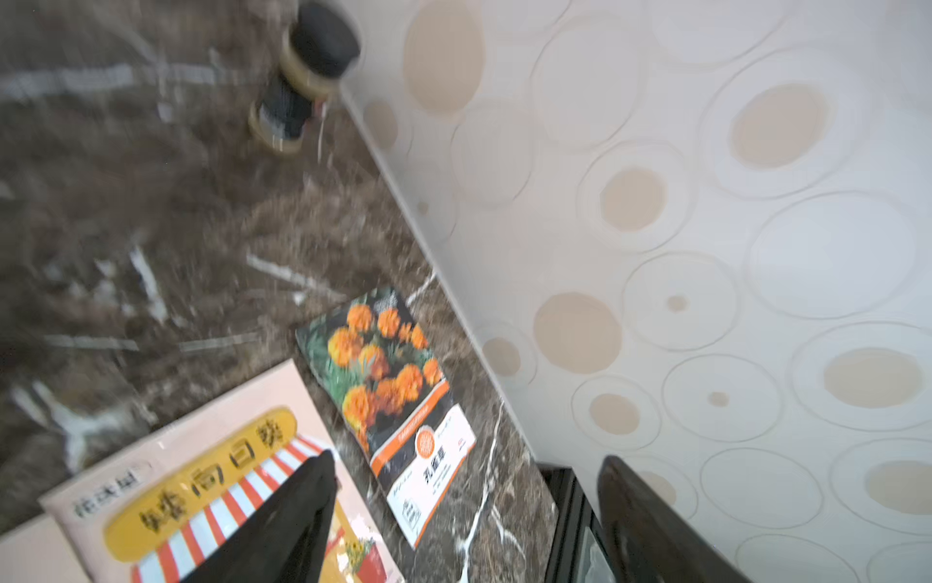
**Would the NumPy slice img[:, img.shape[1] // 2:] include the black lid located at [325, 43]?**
no

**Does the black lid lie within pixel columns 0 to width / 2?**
yes

